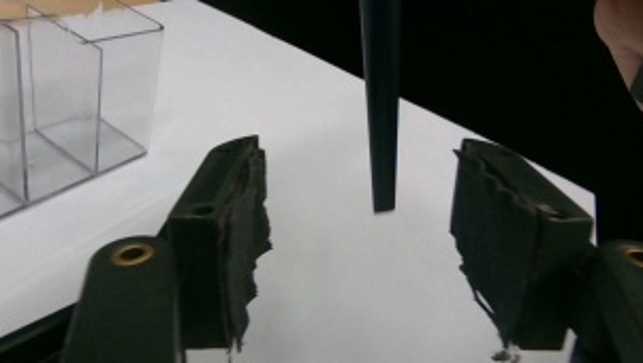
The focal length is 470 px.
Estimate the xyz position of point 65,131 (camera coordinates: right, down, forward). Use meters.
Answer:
(-0.131, -0.026, 0.233)

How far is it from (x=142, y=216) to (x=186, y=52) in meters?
0.235

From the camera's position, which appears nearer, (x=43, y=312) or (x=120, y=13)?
(x=43, y=312)

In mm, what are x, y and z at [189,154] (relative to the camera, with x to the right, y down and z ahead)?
(-90, -18, 314)

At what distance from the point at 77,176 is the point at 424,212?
23.2 cm

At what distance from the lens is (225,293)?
7.6 cm

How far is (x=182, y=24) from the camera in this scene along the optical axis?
495 mm

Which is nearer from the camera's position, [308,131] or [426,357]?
[426,357]

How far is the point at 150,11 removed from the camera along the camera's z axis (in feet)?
1.631

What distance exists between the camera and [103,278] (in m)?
0.063

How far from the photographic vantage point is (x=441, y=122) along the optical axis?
1.608 ft

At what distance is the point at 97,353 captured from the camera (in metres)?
0.052

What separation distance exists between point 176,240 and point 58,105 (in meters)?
0.189

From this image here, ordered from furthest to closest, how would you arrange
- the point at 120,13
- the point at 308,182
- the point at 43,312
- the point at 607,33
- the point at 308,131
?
1. the point at 308,131
2. the point at 308,182
3. the point at 120,13
4. the point at 43,312
5. the point at 607,33

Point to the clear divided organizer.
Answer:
[1,86]

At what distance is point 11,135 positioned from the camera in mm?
209

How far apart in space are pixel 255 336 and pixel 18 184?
5.45 inches

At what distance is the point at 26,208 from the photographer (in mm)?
238
